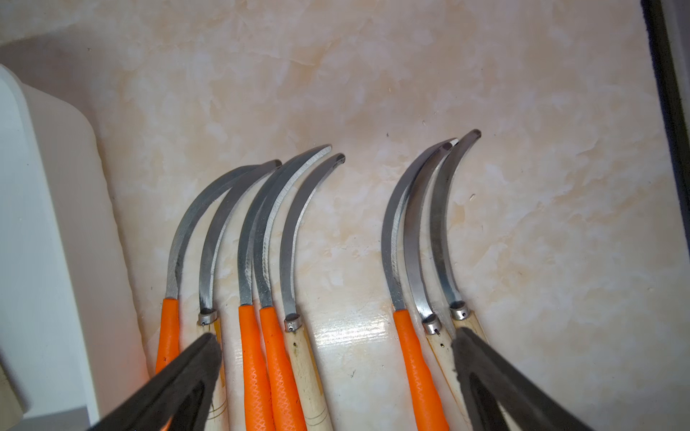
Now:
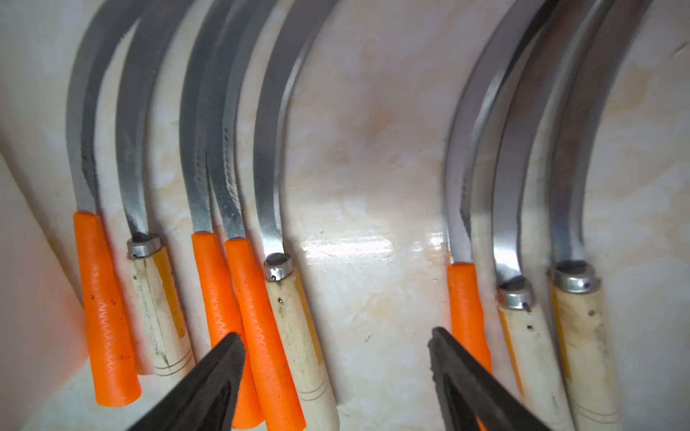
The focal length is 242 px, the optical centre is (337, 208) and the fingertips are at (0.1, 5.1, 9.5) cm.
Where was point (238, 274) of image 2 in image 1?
[267, 330]
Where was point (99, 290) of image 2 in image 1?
[169, 354]
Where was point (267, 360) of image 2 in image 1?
[284, 396]
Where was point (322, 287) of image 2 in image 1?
[320, 337]
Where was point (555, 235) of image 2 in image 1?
[444, 288]
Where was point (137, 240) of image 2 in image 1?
[204, 313]
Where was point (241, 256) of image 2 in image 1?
[269, 318]
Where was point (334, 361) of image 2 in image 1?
[331, 397]
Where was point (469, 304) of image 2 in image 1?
[409, 336]
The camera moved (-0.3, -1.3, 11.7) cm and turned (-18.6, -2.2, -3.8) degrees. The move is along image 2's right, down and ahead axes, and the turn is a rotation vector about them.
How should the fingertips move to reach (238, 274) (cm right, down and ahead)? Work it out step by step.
Match in image 1: (267, 330)
Lens distortion: small
Corrected for the turn = (267, 330) rotated by (18.6, 2.2, 3.8) degrees = (279, 238)
Disparity in x = 279 - 238 = 41 px
Pixels from centre = 279 - 337 = -58 px
Depth = (focal length × move right - pixels from centre × move ahead) / disparity = (242 × (-0.3) - (-58) × 11.7) / 41 = (-72.6 - (-678.6)) / 41 = 606 / 41 = 14.8 cm
Right of the camera ≈ -6.0 cm
Down from the camera ≈ 3.7 cm
Offset = (right, down, depth) - fingertips = (-6.0, 3.7, 14.8) - (0.1, 5.1, 9.5) = (-6.1, -1.4, 5.3) cm
Would the fingertips close on that exact spot? no
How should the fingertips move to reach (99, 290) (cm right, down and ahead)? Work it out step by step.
Match in image 1: (169, 354)
Lens distortion: small
Corrected for the turn = (169, 354) rotated by (18.6, 2.2, 3.8) degrees = (195, 251)
Disparity in x = 195 - 99 = 96 px
Pixels from centre = 195 - 337 = -142 px
Depth = (focal length × move right - pixels from centre × move ahead) / disparity = (242 × (-0.3) - (-142) × 11.7) / 96 = (-72.6 - (-1661.4)) / 96 = 1588.8 / 96 = 16.6 cm
Right of the camera ≈ -16.3 cm
Down from the camera ≈ 5.3 cm
Offset = (right, down, depth) - fingertips = (-16.3, 5.3, 16.6) - (0.1, 5.1, 9.5) = (-16.4, 0.2, 7.1) cm
Would the fingertips close on that exact spot? no
